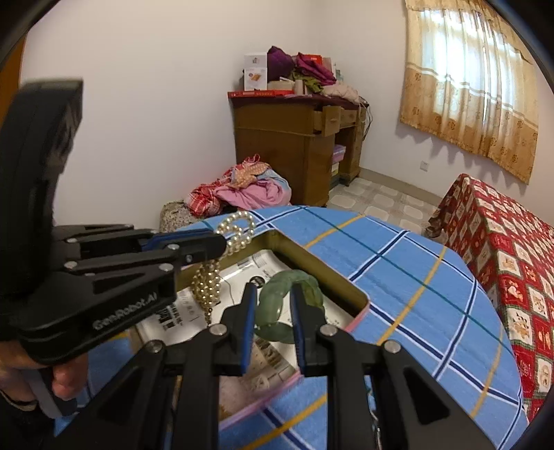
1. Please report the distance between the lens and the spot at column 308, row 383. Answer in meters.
0.15 m, roughly.
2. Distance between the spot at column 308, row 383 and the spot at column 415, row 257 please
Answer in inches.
Close to 9 in.
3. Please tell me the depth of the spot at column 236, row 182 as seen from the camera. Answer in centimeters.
I'd estimate 110 cm.
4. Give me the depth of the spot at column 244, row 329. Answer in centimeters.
Roughly 8 cm from the viewpoint.
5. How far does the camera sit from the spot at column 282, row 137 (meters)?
Around 1.10 m.
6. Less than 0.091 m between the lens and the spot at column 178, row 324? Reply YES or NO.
NO
